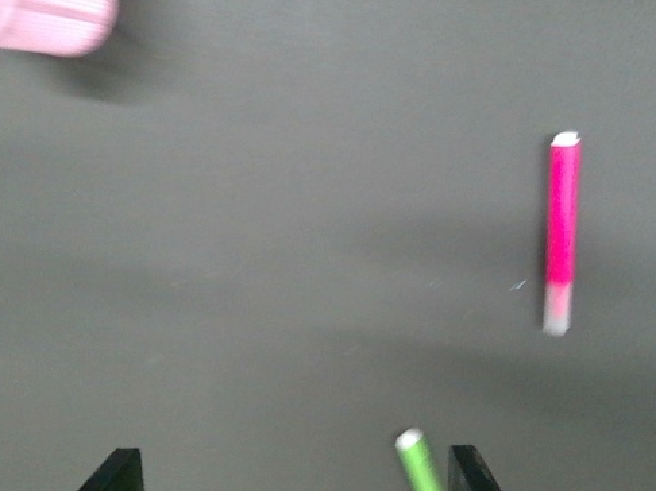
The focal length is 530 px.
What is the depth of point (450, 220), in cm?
35.3
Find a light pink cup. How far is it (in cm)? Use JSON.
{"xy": [49, 4], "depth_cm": 27.5}
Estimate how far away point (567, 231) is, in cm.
33.7
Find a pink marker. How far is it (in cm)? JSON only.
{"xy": [564, 157], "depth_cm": 32.2}
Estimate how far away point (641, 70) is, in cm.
30.8
